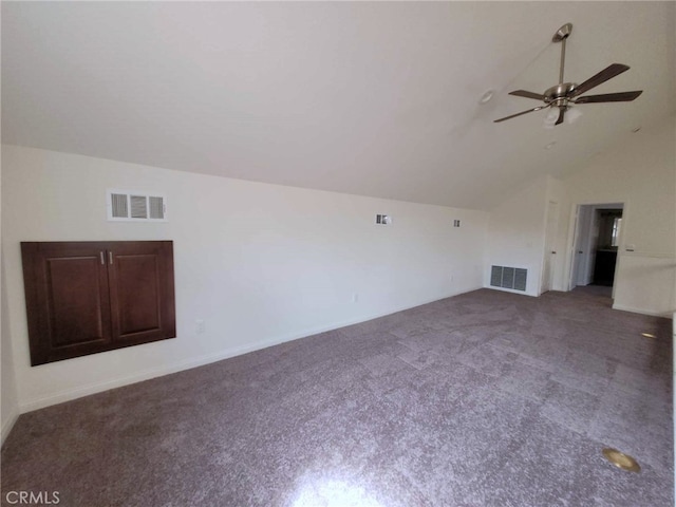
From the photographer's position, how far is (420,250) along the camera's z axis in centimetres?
489

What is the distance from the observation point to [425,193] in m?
4.38

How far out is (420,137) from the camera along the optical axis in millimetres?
2883

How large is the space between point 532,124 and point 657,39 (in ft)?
3.56

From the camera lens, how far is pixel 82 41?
1.35 meters

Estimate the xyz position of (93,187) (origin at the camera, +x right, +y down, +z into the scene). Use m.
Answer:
(-1.94, -0.53, 2.07)

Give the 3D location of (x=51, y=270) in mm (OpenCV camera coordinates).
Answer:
(-2157, 131, 1962)

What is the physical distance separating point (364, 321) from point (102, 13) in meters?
3.89

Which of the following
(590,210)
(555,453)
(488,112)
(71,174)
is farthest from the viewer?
(590,210)

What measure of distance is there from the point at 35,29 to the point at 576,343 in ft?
17.8

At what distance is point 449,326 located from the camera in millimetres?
3871

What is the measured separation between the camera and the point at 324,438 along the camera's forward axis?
5.78 ft

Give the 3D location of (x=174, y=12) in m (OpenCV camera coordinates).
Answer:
(-0.83, -1.23, 1.33)

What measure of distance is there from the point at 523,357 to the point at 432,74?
3.06 metres

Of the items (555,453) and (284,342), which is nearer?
(555,453)

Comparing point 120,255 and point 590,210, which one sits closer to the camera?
point 120,255

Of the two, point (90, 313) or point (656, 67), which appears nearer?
point (90, 313)

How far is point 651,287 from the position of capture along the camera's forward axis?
4.60 metres

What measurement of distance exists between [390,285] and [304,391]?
2536 millimetres

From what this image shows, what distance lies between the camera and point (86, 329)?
6.93ft

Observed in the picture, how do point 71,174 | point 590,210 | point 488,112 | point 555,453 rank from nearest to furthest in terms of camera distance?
point 555,453
point 71,174
point 488,112
point 590,210

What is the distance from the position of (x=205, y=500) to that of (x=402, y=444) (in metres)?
1.18

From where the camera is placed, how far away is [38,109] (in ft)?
5.31
